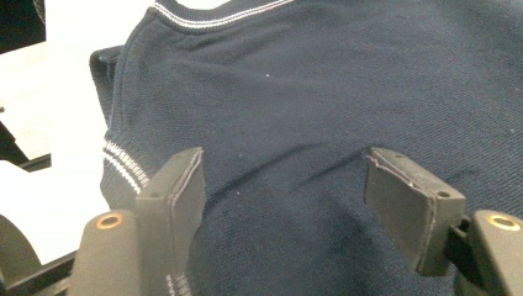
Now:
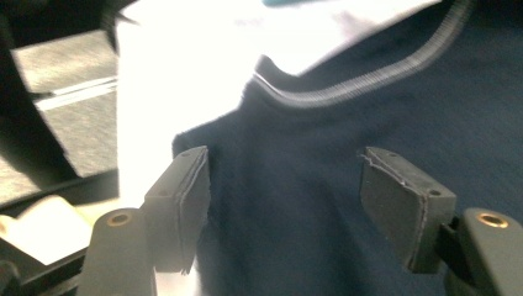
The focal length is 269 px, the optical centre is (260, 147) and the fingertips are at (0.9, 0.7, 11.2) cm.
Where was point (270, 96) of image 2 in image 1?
[175, 23]
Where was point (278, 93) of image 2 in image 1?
[183, 21]
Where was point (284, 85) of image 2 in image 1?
[188, 15]
